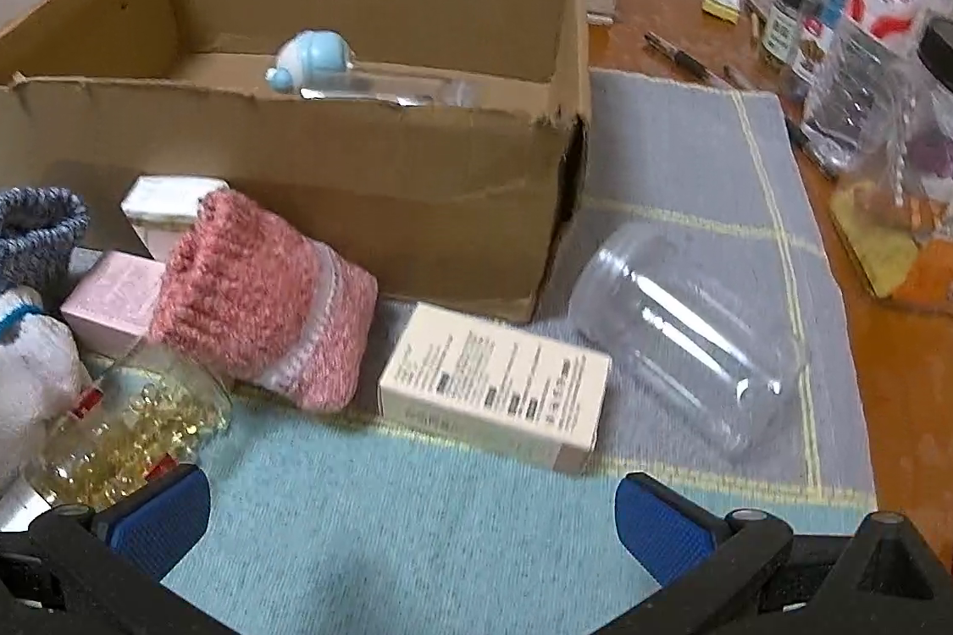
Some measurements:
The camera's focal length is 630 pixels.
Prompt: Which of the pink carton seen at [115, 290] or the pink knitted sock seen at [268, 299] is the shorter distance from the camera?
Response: the pink knitted sock

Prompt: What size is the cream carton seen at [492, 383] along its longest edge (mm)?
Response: 79 millimetres

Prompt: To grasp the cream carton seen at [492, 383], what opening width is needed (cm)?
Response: 4.7 centimetres

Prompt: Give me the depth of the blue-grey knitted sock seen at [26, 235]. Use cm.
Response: 22.0 centimetres

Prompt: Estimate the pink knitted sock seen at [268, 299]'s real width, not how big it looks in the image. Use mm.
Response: 80 millimetres

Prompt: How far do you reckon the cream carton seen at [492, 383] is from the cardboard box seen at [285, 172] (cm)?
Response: 10.8 centimetres

